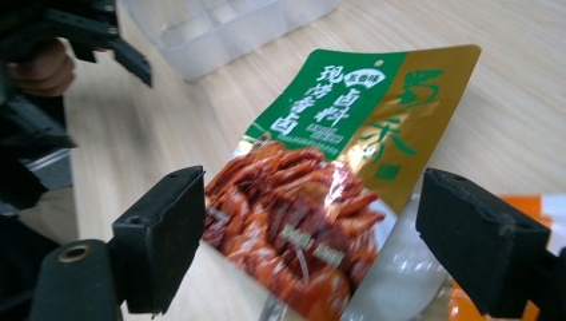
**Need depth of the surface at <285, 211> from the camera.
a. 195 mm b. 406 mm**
a

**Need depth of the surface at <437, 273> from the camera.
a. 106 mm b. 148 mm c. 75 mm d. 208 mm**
b

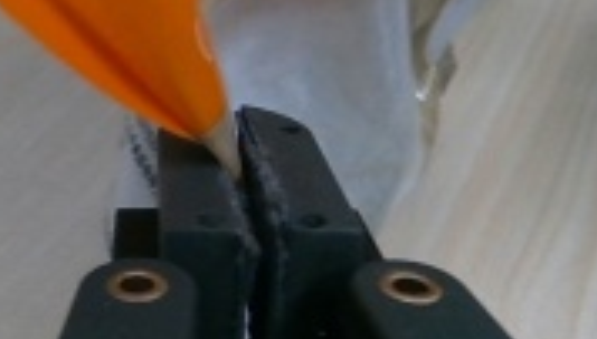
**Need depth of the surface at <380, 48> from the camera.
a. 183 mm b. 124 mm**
b

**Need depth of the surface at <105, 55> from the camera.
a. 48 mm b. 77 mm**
b

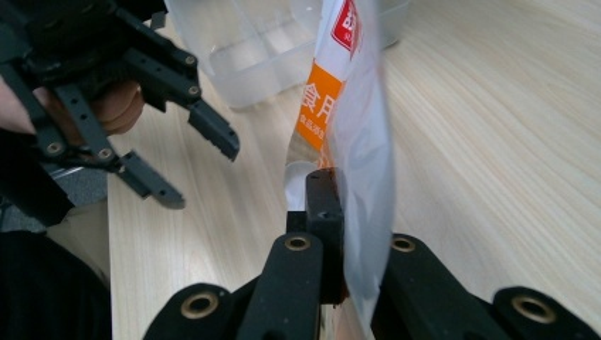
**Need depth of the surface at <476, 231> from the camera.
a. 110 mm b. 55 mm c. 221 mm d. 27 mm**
c

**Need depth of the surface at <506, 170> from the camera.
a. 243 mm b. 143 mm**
a

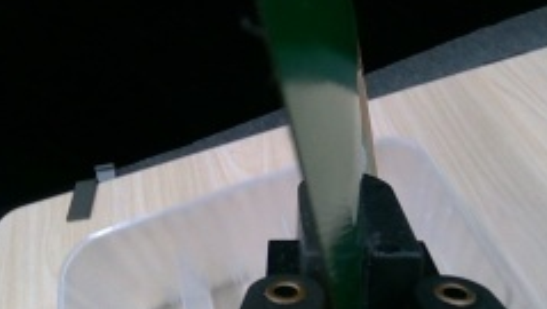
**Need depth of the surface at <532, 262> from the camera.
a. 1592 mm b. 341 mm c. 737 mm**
b

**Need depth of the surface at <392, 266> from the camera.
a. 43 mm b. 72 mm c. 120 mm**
b

